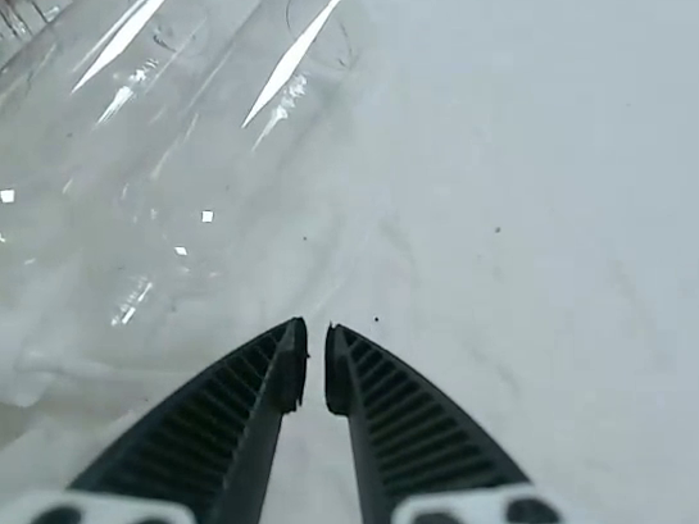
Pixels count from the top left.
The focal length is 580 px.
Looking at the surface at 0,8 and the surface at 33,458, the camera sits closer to the surface at 33,458.
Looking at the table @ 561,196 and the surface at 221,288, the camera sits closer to the surface at 221,288.
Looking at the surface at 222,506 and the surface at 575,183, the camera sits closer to the surface at 222,506.
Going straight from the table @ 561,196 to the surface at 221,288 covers 11.7 centimetres.
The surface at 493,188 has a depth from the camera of 19.5 centimetres.
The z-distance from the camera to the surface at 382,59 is 20.8 centimetres.
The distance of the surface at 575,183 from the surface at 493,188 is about 3.0 centimetres.
